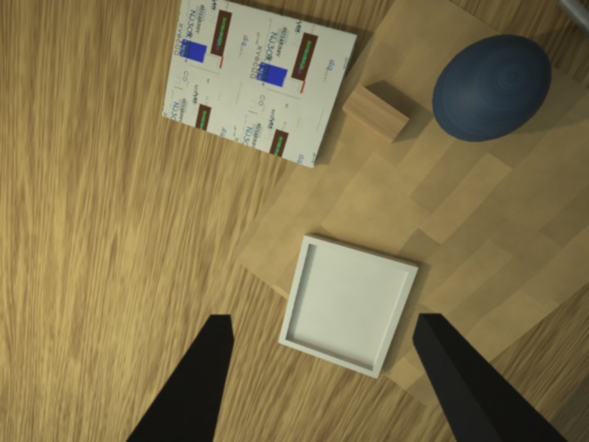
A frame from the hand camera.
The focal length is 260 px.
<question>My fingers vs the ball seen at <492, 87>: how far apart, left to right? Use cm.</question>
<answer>Best guess: 11.4 cm right.</answer>
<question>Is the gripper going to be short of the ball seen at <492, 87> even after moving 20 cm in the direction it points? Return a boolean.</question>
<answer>false</answer>
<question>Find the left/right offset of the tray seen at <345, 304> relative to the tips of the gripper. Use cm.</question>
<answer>4.6 cm right, approximately.</answer>
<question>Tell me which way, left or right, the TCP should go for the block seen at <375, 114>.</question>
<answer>Going by the photo, right.</answer>
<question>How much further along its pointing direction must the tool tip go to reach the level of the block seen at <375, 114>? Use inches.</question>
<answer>7.2 in in the pointing direction.</answer>
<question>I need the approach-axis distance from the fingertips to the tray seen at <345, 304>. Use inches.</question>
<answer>6.0 in in the pointing direction.</answer>
